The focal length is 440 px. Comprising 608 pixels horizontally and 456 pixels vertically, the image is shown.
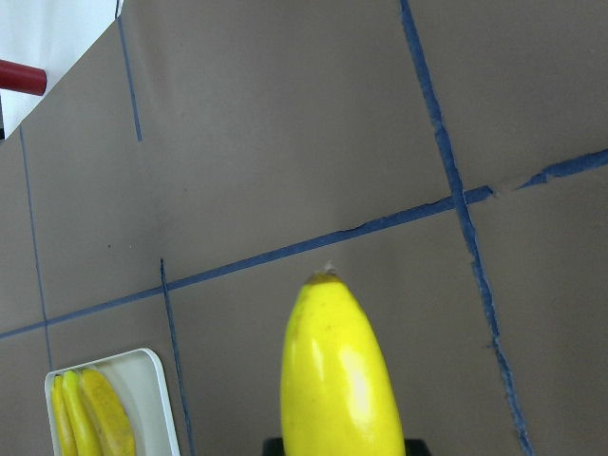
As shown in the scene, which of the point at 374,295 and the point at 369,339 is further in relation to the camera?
the point at 374,295

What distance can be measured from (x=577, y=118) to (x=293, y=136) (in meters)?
0.24

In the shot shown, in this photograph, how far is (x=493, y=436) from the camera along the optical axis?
0.32 meters

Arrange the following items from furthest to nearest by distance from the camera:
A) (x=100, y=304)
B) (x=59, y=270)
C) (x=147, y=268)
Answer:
(x=59, y=270)
(x=100, y=304)
(x=147, y=268)

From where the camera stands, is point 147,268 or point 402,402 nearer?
point 402,402

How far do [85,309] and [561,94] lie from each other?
28.37 inches

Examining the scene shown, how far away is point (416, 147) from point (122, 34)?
1.628 ft

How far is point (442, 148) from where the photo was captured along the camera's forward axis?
344 mm

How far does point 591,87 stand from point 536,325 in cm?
16.2

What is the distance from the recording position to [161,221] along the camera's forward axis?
581mm

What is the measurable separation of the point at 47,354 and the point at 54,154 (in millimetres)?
374

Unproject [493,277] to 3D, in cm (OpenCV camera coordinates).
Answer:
(13.8, 3.8, 32.2)

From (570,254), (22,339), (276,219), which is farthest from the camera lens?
(22,339)

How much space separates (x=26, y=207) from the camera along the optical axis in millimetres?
871

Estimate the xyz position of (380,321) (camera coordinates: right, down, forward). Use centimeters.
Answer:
(6.5, 8.2, 38.1)

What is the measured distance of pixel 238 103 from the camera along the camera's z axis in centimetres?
48.5

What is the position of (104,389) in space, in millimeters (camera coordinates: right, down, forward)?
(-300, 243, 657)

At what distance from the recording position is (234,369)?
1.635 feet

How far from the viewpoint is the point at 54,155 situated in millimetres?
782

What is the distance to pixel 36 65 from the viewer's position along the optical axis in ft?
3.53

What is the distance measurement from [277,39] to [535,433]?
1.345 feet

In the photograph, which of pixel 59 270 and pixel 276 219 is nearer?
pixel 276 219

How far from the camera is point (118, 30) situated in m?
0.64
